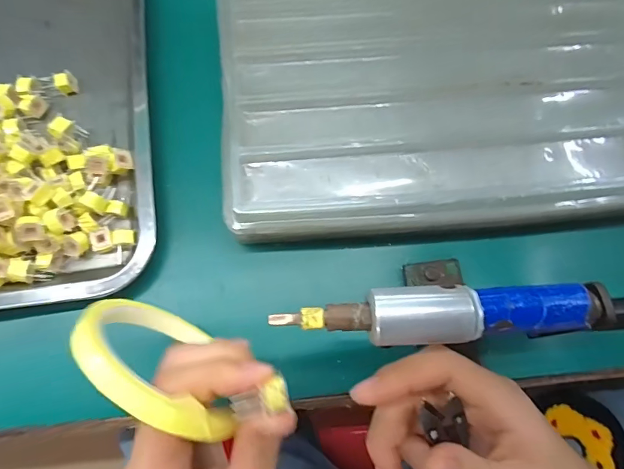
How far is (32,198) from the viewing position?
267 mm

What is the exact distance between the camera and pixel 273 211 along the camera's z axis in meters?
0.26

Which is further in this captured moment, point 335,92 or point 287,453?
point 287,453

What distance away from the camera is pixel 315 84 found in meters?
0.29

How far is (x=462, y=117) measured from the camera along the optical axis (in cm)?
29.1

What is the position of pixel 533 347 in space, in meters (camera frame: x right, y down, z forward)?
(0.155, 0.078, 0.298)

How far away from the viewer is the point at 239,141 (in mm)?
269

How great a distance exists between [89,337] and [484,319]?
0.17 metres

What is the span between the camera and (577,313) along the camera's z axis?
0.594ft

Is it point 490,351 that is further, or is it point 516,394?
point 490,351

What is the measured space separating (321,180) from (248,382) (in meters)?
0.15

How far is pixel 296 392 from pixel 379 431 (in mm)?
98

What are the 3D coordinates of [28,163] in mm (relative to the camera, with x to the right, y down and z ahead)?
(-206, -52, 286)

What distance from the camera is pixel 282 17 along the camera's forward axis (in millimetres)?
311

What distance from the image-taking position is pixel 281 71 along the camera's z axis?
0.29 meters

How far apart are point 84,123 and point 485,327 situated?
321mm

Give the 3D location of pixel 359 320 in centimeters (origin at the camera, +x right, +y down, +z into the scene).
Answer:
(2.0, 3.6, 17.8)

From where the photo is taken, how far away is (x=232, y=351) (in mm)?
185

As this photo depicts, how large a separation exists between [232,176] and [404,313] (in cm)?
14.2

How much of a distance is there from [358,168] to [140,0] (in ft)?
0.77

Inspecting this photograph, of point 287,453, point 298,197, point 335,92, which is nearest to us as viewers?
point 298,197

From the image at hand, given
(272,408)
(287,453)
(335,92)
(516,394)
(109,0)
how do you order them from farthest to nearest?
(287,453) → (109,0) → (335,92) → (516,394) → (272,408)

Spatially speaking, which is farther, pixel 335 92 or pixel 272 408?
pixel 335 92
